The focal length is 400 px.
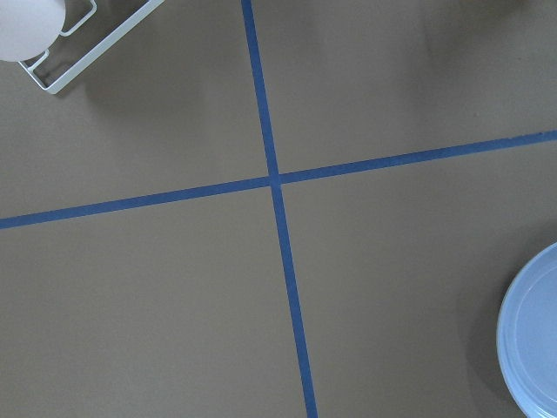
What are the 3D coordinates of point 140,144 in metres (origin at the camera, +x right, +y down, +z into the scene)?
(-0.133, -0.064, 0.388)

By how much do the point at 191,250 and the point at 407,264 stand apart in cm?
20.7

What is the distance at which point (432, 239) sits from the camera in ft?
1.269

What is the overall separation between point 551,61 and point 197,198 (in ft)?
1.203

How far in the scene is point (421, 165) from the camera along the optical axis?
388mm

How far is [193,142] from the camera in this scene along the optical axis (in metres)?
0.389

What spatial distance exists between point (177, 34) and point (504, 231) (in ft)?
1.200

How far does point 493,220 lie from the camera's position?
387 mm

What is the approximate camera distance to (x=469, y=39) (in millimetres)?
391

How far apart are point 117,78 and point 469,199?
14.08 inches

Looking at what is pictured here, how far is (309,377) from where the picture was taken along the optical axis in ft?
1.256

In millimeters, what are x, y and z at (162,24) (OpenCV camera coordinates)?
(-112, -180, 390)

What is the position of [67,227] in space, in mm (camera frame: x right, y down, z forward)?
(-202, 16, 387)

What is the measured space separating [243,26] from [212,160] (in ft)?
0.436

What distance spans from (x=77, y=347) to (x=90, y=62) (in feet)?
0.891

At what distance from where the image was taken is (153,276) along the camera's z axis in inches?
15.18

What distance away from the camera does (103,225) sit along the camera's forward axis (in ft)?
1.270

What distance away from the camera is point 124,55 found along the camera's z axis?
1.277ft
